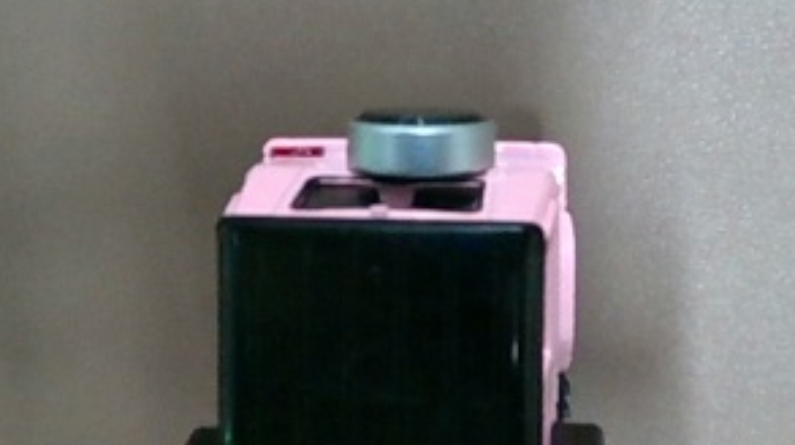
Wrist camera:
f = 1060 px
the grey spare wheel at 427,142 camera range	0.136 metres.
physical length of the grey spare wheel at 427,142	0.019 metres.
